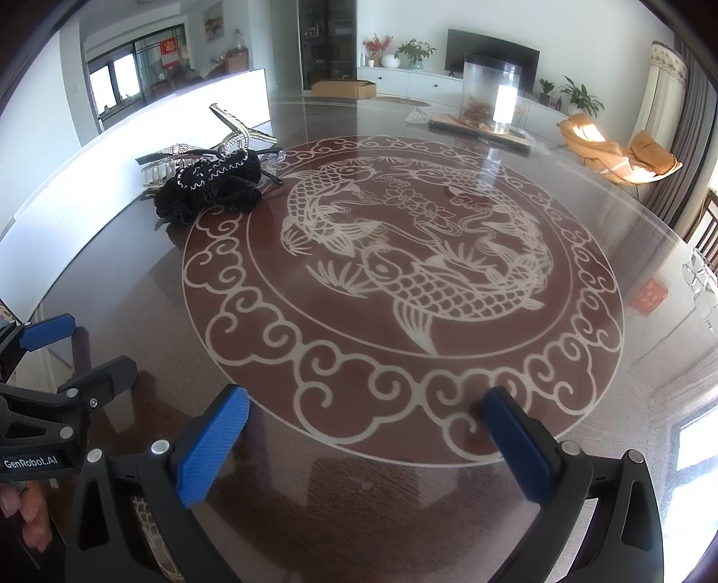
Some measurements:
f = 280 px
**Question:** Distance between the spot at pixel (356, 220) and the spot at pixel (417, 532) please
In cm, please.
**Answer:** They're about 18.6 cm apart.

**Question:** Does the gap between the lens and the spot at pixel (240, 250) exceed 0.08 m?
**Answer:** Yes.

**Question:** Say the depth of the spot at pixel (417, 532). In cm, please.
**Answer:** It's about 8.0 cm away.

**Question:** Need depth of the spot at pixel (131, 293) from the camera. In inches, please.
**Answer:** The depth is 6.0 in.

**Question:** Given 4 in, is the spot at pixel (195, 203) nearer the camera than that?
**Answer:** No.

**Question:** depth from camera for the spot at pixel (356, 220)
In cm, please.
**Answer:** Close to 18.8 cm.

